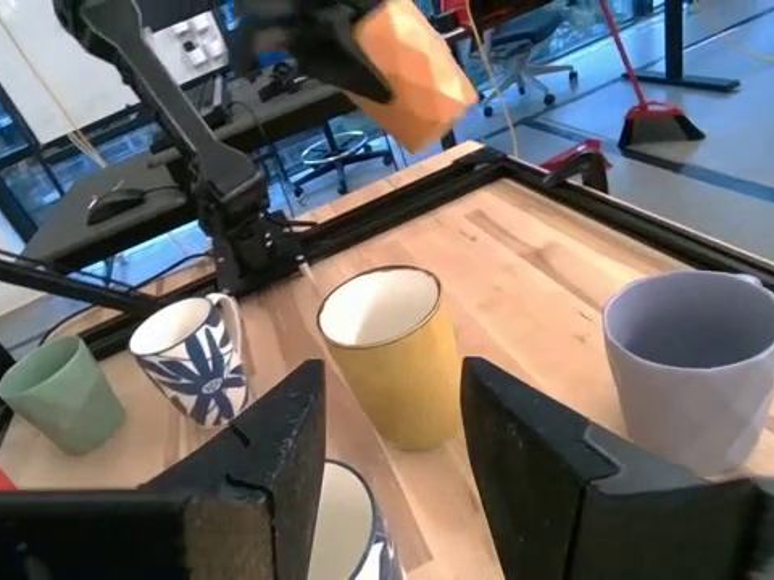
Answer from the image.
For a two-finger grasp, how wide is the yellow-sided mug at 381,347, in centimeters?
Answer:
Approximately 8.1cm.
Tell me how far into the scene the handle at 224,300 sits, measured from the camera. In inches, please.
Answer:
Approximately 20.7in.
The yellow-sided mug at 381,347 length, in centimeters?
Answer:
Approximately 14.2cm.
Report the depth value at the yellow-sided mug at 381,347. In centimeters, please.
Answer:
Approximately 33.6cm.
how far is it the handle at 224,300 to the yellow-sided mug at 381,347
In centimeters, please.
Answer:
Approximately 24.0cm.
